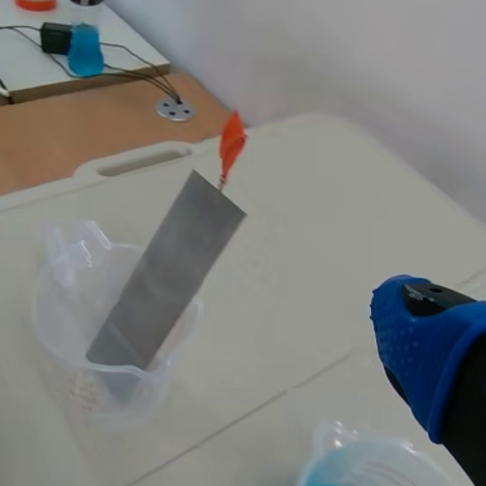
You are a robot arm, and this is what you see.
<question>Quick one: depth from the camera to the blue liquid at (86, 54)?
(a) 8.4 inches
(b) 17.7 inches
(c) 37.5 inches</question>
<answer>c</answer>
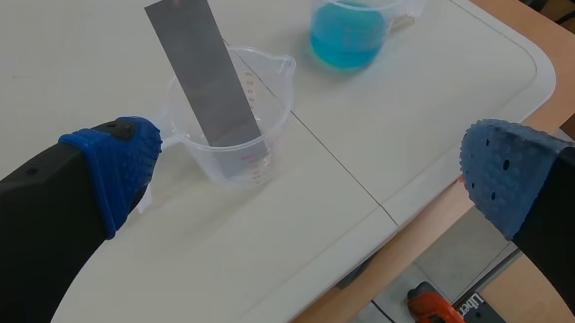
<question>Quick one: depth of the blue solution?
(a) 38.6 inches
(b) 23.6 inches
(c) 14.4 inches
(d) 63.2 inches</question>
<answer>c</answer>
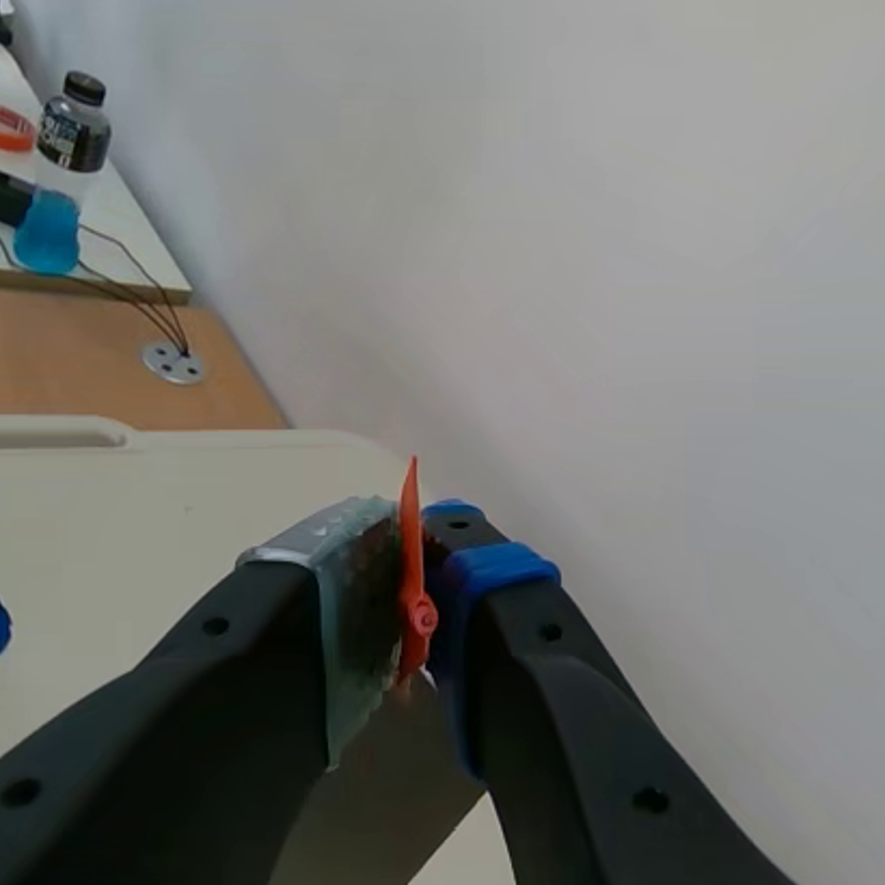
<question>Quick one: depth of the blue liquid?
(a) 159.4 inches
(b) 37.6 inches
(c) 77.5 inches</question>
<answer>b</answer>
